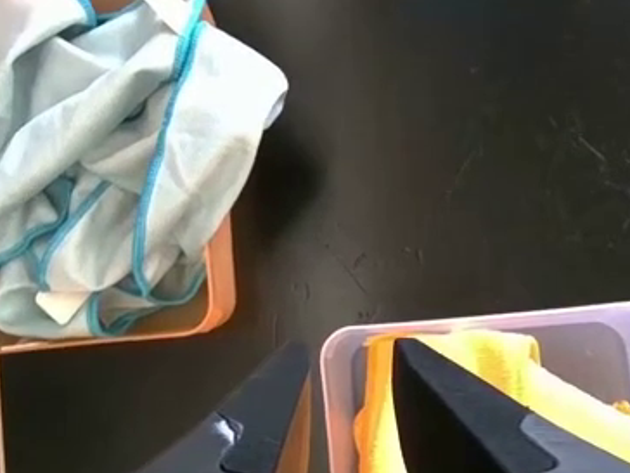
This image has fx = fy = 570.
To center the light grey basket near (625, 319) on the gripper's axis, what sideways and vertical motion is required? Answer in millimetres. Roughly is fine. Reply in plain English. You'd move 161 mm to the right and 74 mm down.
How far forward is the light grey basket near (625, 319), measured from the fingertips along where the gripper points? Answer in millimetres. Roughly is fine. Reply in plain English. 183 mm along the approach axis.
